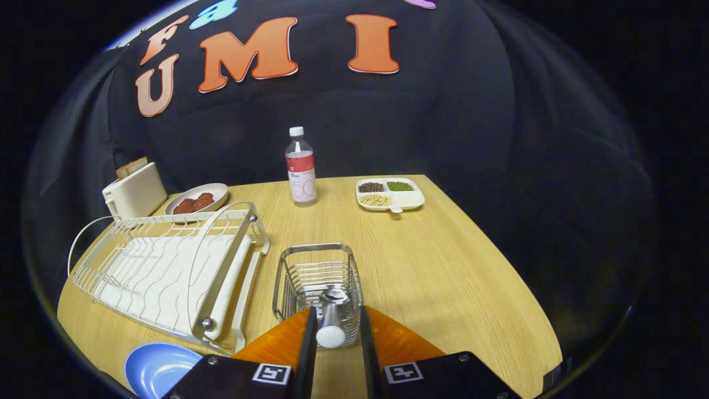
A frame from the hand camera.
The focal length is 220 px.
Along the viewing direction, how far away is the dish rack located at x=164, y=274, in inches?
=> roughly 9.1in
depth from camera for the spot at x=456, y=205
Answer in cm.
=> roughly 47.5cm
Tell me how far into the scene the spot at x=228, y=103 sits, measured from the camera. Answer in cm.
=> roughly 54.0cm
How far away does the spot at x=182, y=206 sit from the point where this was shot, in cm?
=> roughly 45.1cm
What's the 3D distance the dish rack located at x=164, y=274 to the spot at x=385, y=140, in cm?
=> roughly 67.8cm
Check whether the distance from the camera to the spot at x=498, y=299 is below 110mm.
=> no
